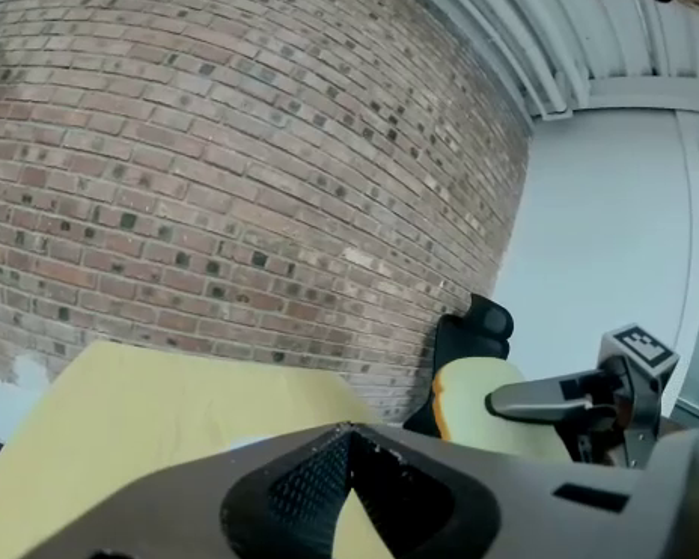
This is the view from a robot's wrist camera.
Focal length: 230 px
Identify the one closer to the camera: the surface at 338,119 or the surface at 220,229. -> The surface at 220,229
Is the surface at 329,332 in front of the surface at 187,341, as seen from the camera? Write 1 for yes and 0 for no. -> 0
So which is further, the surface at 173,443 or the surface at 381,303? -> The surface at 381,303
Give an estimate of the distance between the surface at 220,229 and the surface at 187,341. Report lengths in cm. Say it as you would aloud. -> Thirty-five centimetres
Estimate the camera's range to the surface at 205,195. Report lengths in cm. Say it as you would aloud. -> Fifty-seven centimetres
